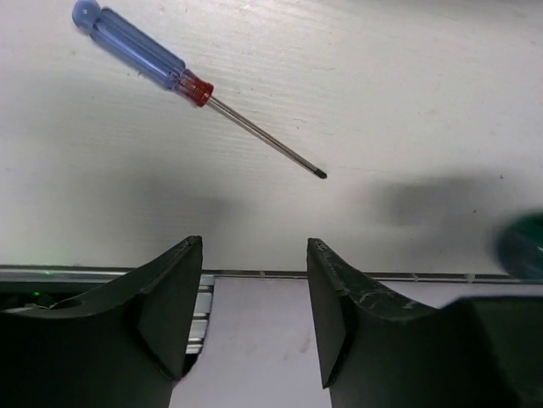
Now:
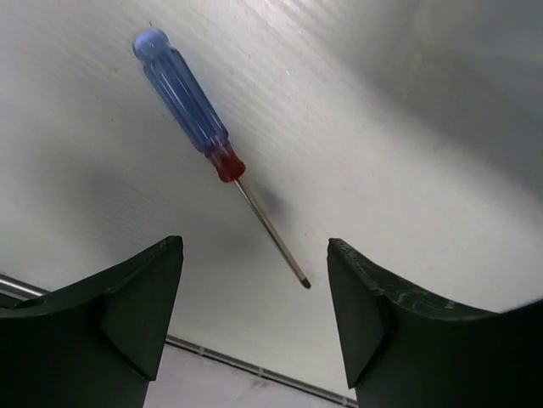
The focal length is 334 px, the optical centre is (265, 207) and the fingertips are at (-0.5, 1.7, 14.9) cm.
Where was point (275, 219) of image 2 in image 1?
[264, 124]
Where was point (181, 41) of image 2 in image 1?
out of view
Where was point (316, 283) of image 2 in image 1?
[330, 171]
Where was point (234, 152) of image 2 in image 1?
[197, 76]
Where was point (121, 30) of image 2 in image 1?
[63, 12]
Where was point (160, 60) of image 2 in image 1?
[99, 21]
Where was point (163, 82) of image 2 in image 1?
[111, 40]
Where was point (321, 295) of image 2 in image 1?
[340, 181]
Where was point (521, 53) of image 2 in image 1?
out of view
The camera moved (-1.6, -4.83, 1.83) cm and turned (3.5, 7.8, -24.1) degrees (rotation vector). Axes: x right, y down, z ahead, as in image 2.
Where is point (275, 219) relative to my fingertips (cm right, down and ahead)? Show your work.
In image 1: (264, 124)
Lens distortion: small
Without the rotation = (264, 124) rotated by (-3.5, -7.8, 24.1) degrees = (249, 142)
Parallax in y = 142 - 219 = -77 px
Pixels from centre = 142 - 207 = -65 px
Depth = (focal length * move down - pixels from centre * move ahead) / parallax = (334 * (-4.83) - (-65) * 1.83) / (-77) = (-1613.22 - (-118.95)) / (-77) = -1494.27 / (-77) = 19.4 cm
Right of the camera = (x - centre x) * depth / focal length = (275 - 265) * 19.4 / 334 = 0.6 cm
Down from the camera = (y - centre y) * depth / focal length = (219 - 207) * 19.4 / 334 = 0.7 cm
Offset = (right, down, depth) - fingertips = (0.6, 0.7, 19.4) - (-0.5, 1.7, 14.9) = (1.1, -1.0, 4.5) cm
Is that point where the fingertips would close? no
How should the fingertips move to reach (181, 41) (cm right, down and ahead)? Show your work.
In image 1: out of view, so can't triangulate
Estimated depth ~ 14.6 cm
Right of the camera = (x - centre x) * depth / focal length = (181 - 265) * 14.6 / 334 = -3.7 cm
Down from the camera = (y - centre y) * depth / focal length = (41 - 207) * 14.6 / 334 = -7.3 cm
Offset = (right, down, depth) - fingertips = (-3.7, -7.3, 14.6) - (-0.5, 1.7, 14.9) = (-3.2, -9.0, -0.3) cm
Is that point where the fingertips would close? no
